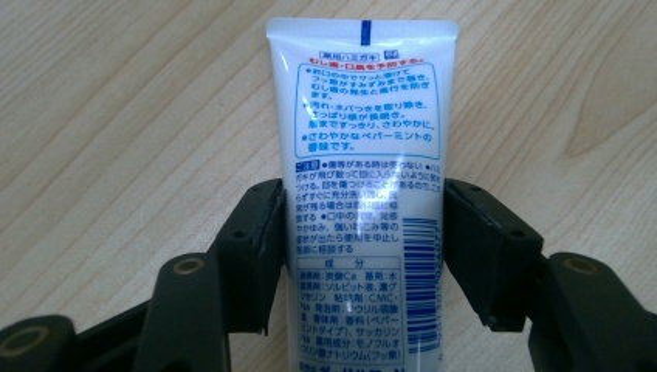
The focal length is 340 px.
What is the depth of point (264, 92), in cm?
11.6
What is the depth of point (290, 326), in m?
0.077
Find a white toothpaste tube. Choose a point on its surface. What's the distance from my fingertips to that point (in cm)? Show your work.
Where the fingertips would meet: pixel (358, 192), depth ≈ 11.2 cm
White toothpaste tube: pixel (361, 192), depth ≈ 8.7 cm
Ahead = object depth − fingertip depth = 8.7 − 11.2 = -2.5 cm
Right of the fingertips ≈ -0.1 cm
Down from the fingertips ≈ 0.0 cm
Straight-line distance = √(ahead² + right² + down²) = √((-2.5)² + (-0.1)² + 0.0²) = 2.5 cm
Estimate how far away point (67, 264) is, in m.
0.113
